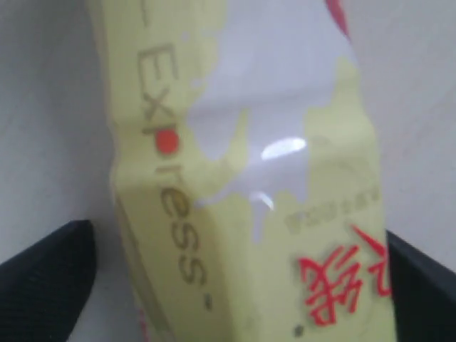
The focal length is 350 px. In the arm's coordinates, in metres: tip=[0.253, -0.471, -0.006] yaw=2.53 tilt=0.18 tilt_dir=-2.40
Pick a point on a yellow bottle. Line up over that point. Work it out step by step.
Yellow bottle: pixel (242, 185)
Going straight down, the gripper lands at: (230, 243)
Error right in the image ~ -0.001 m
Error up in the image ~ 0.037 m
Image right, in the arm's axes = (cos(yaw), sin(yaw)) = (cos(2.53), sin(2.53)) = (-0.819, 0.574)
Image up, in the arm's axes = (-sin(yaw), cos(yaw)) = (-0.574, -0.819)
Move = error right * image right + error up * image up = -0.001 * (-0.819, 0.574) + 0.037 * (-0.574, -0.819) = (-0.020, -0.031) m
New position = tip + move = (0.253, -0.471) + (-0.020, -0.031) = (0.233, -0.502) m
Length of the move = sqrt((-0.020)**2 + (-0.031)**2) = 0.037 m
Lined up before the move (within 0.02 m)? 0.037 >= 0.02, so no
